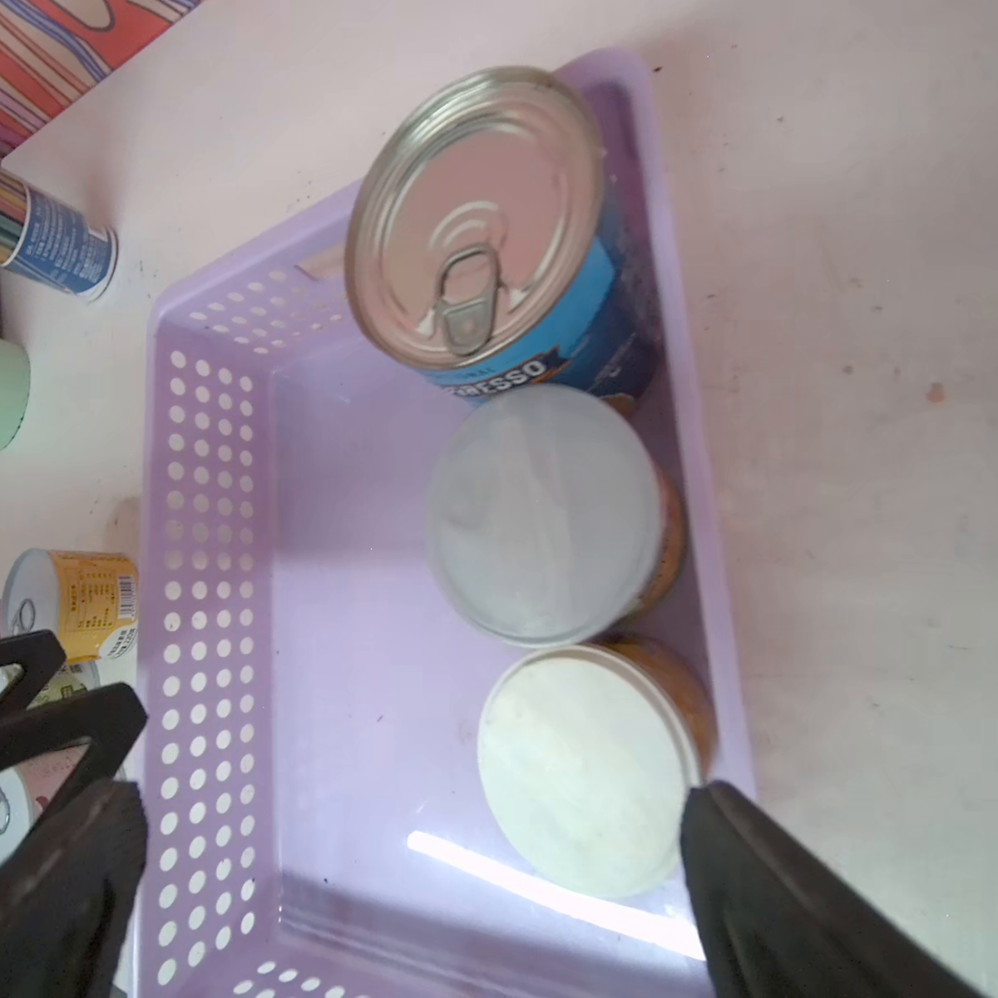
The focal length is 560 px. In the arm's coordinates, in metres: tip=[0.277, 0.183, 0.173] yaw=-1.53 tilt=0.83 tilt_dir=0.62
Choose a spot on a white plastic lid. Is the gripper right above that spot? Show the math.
White plastic lid: pixel (545, 521)
Going straight down, the gripper lands at: (577, 729)
Error right in the image ≈ -0.003 m
Error up in the image ≈ 0.059 m
Image right, in the arm's axes = (cos(yaw), sin(yaw)) = (cos(-1.53), sin(-1.53)) = (0.041, -0.999)
Image up, in the arm's axes = (-sin(yaw), cos(yaw)) = (0.999, 0.041)
Move = error right · image right + error up · image up = -0.003 · (0.041, -0.999) + 0.059 · (0.999, 0.041) = (0.059, 0.005) m
New position = tip + move = (0.277, 0.183) + (0.059, 0.005) = (0.336, 0.188) m
Length of the move = √(0.059² + 0.005²) = 0.059 m
Lined up (within 0.02 m)? 0.059 ≥ 0.02, so no
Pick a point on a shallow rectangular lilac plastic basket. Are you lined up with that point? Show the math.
Shallow rectangular lilac plastic basket: pixel (335, 875)
Going straight down, the gripper lands at: (577, 729)
Error right in the image ≈ -0.156 m
Error up in the image ≈ -0.095 m
Image right, in the arm's axes = (cos(yaw), sin(yaw)) = (cos(-1.53), sin(-1.53)) = (0.041, -0.999)
Image up, in the arm's axes = (-sin(yaw), cos(yaw)) = (0.999, 0.041)
Move = error right · image right + error up · image up = -0.156 · (0.041, -0.999) + (-0.095) · (0.999, 0.041) = (-0.101, 0.152) m
New position = tip + move = (0.277, 0.183) + (-0.101, 0.152) = (0.176, 0.335) m
Length of the move = √((-0.101)² + 0.152²) = 0.182 m
Lined up (within 0.02 m)? 0.182 ≥ 0.02, so no
